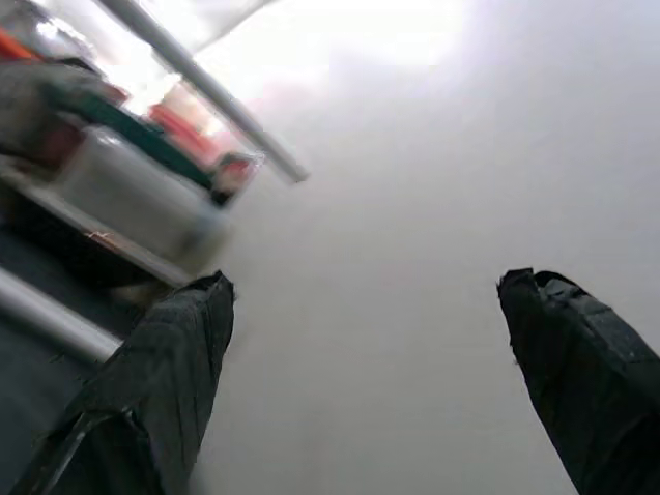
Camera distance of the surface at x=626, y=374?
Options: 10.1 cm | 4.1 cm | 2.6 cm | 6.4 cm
6.4 cm

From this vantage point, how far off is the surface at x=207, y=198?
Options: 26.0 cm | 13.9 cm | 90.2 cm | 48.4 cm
90.2 cm

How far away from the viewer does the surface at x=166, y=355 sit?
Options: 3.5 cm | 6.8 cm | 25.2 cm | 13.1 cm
6.8 cm

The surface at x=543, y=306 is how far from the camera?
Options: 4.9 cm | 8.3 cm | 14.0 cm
8.3 cm

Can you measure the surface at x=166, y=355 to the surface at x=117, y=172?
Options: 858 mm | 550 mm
858 mm

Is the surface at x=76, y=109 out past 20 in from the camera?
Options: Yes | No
Yes

